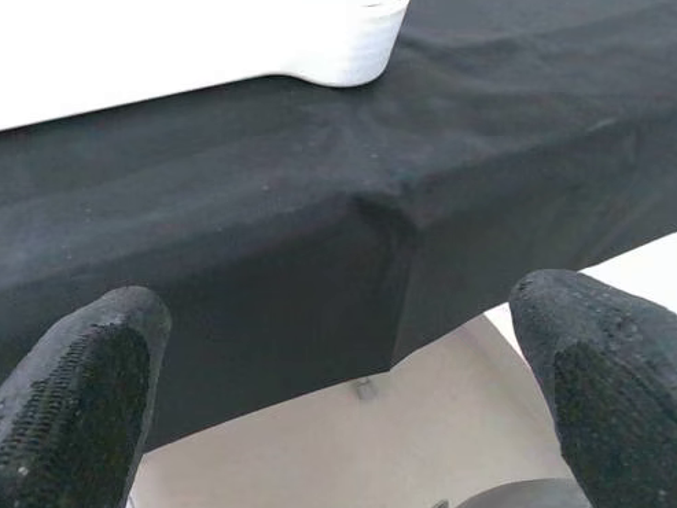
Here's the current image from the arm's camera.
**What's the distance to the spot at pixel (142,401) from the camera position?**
Roughly 8.5cm.

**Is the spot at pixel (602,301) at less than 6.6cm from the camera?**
no

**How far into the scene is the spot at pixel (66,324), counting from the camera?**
Approximately 7.6cm.

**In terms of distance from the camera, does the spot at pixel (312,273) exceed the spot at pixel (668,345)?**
yes

